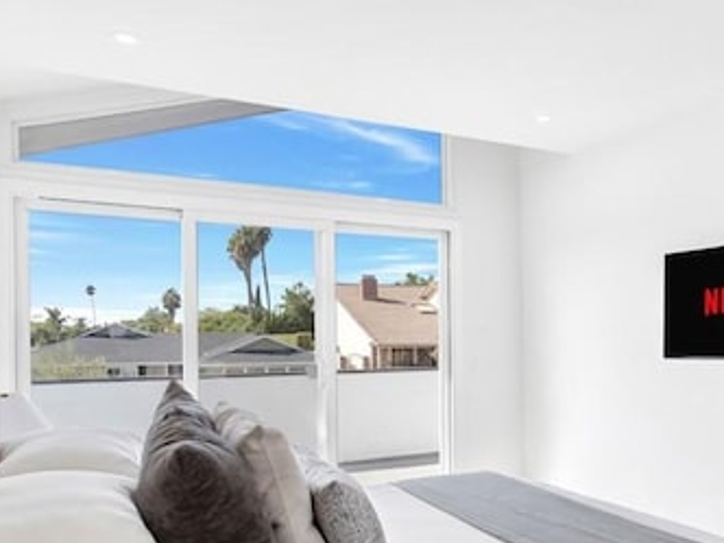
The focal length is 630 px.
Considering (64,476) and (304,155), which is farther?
(304,155)

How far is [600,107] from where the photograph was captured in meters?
3.46

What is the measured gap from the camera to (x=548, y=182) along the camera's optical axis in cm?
453

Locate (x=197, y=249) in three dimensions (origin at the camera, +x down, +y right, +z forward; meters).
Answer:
(-0.12, -0.99, 3.97)

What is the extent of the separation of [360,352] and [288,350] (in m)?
0.52

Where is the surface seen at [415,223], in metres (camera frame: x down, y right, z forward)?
(-0.33, 0.39, 4.51)

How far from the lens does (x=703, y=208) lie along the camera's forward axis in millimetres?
3370

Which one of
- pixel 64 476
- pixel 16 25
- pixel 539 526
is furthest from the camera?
pixel 16 25

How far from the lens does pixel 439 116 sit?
3.57 meters

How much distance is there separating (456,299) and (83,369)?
8.08 ft

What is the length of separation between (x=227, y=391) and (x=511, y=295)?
2204mm

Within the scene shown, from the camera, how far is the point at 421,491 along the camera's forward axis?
96.4 inches

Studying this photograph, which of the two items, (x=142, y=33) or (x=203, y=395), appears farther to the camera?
(x=203, y=395)

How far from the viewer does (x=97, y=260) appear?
3785 mm

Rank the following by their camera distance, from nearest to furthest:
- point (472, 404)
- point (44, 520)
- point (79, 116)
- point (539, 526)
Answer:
point (44, 520) → point (539, 526) → point (79, 116) → point (472, 404)

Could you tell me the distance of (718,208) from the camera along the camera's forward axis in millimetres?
3290

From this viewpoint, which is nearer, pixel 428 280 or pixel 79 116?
pixel 79 116

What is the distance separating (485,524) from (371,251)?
2.69 metres

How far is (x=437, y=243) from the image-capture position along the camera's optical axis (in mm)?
4662

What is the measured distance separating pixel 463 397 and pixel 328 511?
311 centimetres

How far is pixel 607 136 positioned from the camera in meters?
3.95

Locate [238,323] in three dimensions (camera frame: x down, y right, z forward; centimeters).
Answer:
(34, -76, 404)

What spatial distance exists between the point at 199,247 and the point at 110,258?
0.50 m
